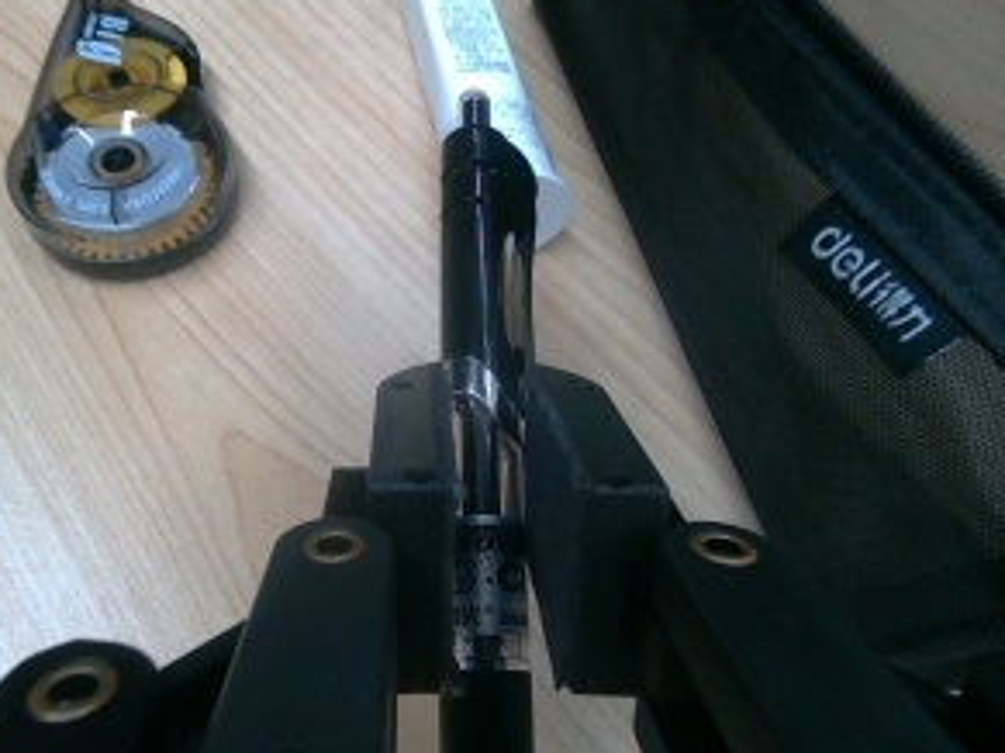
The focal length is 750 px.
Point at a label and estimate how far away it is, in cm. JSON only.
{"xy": [872, 295], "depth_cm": 9.7}
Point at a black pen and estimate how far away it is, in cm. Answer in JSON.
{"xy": [485, 243], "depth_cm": 11.0}
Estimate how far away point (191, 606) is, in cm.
13.7
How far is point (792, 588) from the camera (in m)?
0.066
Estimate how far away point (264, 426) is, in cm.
15.4
